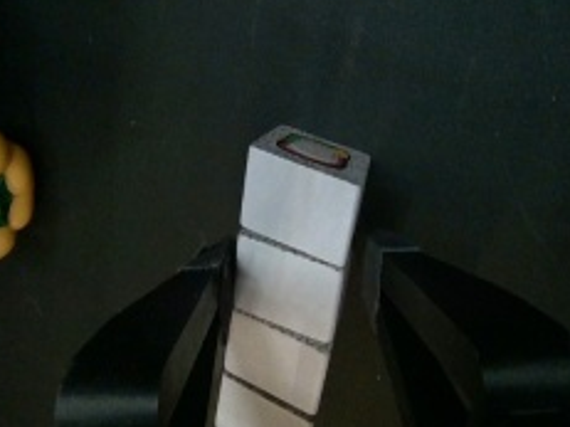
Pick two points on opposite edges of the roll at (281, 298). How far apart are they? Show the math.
Physical size ≈ 3.4 cm
Endpoints: (236, 290), (338, 309)
Size in pixels = sqrt((338 - 236)^2 + (309 - 290)^2) = 104 px
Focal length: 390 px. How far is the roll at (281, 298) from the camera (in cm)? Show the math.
Depth = focal length * physical size / size in pixels = 390 * 3.4 / 104 = 12.8 cm
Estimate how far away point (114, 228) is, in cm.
19.0
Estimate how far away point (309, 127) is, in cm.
15.0
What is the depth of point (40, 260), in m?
0.211
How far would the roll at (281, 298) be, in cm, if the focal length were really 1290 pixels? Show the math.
Depth = focal length * physical size / size in pixels = 1290 * 3.4 / 104 = 42.2 cm
